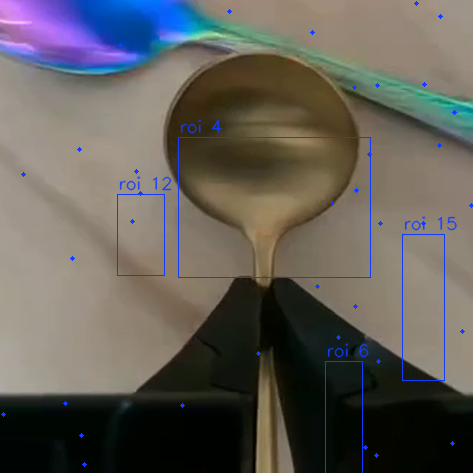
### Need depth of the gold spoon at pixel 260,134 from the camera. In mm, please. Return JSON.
{"estimate_mm": 102}

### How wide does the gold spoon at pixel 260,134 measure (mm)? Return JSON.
{"estimate_mm": 38}

